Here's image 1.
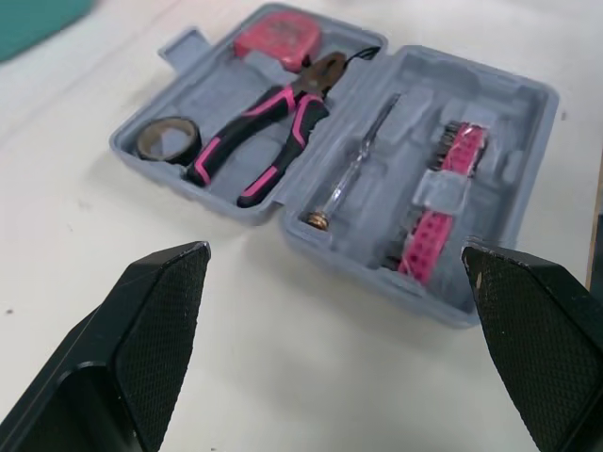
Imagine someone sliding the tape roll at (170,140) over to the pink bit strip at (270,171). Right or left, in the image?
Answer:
right
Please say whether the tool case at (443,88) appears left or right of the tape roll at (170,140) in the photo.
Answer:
right
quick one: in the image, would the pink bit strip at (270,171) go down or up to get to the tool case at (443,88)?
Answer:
up
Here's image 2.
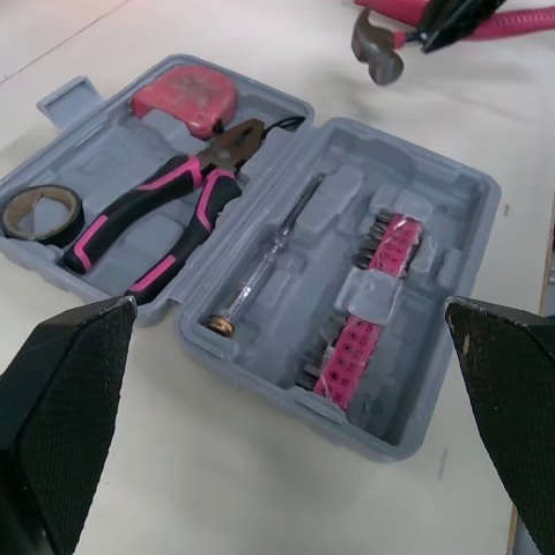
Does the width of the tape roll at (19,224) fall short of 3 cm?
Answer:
no
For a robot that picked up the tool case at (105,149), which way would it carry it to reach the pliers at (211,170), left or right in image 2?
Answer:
right
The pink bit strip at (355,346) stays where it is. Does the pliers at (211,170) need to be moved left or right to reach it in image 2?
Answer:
right
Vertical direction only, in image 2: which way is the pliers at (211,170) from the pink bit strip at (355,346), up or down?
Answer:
up
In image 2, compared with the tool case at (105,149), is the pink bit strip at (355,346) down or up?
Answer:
down
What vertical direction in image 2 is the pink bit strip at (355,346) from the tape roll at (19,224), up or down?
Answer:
down
